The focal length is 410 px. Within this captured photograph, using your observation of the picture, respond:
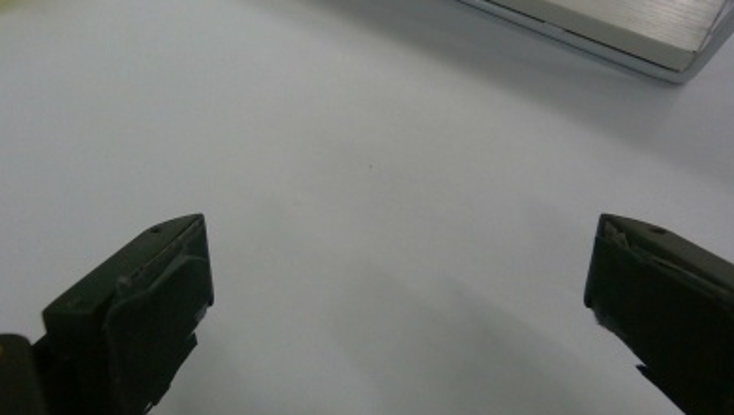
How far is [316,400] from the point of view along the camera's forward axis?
0.399 ft

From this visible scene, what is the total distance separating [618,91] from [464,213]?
0.303 feet

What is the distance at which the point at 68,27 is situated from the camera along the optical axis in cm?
21.9

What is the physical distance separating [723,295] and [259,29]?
212mm

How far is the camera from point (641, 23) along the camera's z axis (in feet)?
0.56

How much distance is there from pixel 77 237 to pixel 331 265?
10.0 cm

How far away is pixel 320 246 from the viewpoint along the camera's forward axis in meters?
0.15

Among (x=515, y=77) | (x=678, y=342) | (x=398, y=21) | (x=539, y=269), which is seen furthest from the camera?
(x=398, y=21)

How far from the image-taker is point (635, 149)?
160mm

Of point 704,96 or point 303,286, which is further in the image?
point 704,96

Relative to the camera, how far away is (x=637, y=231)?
0.257 ft

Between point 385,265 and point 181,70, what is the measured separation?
0.14m

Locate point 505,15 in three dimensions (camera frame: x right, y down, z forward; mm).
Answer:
(67, -93, 197)

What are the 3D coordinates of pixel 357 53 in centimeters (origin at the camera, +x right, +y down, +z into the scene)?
(-0.5, -7.4, 19.5)

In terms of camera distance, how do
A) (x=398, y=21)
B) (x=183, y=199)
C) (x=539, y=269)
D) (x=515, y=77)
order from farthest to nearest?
1. (x=398, y=21)
2. (x=515, y=77)
3. (x=183, y=199)
4. (x=539, y=269)

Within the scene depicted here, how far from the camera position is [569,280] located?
0.14m

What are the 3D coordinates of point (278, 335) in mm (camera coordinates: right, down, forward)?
(-29, 41, 132)

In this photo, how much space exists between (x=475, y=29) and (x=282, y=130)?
0.352 ft

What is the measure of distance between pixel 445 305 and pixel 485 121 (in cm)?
8.1

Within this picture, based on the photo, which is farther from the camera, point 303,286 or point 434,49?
point 434,49

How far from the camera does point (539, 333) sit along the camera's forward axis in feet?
0.42

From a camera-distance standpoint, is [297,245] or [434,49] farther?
[434,49]

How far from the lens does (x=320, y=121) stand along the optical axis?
17.5 centimetres
